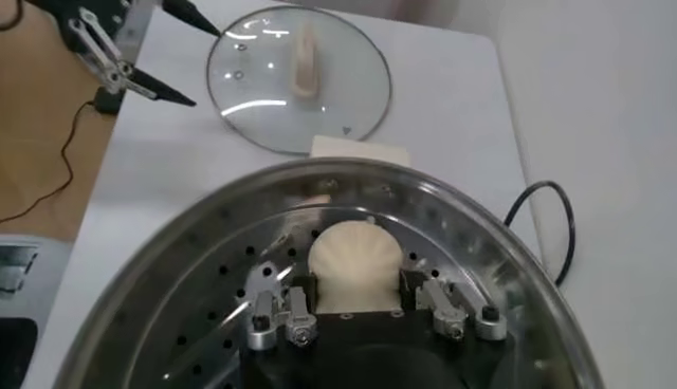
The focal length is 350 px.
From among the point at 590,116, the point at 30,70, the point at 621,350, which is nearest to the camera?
the point at 621,350

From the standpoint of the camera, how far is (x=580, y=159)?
0.445 meters

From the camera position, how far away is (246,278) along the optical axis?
26.8 cm

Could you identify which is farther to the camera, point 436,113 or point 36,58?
point 36,58

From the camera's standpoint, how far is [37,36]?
4.397 ft

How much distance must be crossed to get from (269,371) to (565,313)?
7.65 inches

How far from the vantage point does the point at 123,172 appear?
1.460 feet

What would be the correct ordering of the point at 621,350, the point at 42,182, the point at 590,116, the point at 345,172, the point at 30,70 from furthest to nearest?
the point at 30,70
the point at 42,182
the point at 590,116
the point at 621,350
the point at 345,172

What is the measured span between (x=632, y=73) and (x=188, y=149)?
54.5 cm

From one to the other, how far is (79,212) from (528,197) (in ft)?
4.129

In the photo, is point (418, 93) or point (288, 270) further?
point (418, 93)

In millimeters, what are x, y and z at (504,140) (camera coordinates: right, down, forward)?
(262, -98, 559)

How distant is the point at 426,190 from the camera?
24.5 cm

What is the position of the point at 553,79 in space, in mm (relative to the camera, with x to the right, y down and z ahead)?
(309, -176, 502)

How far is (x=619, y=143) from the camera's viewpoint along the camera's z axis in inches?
15.50

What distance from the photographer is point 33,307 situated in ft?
2.552

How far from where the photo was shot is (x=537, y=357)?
229mm

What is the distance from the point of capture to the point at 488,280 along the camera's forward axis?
0.859 ft

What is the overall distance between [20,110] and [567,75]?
5.302 ft

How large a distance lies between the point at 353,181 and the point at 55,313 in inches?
14.16

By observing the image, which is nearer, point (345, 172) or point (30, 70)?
point (345, 172)

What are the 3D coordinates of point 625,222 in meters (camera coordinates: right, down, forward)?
(0.313, 0.023, 0.379)

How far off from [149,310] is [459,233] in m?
0.217
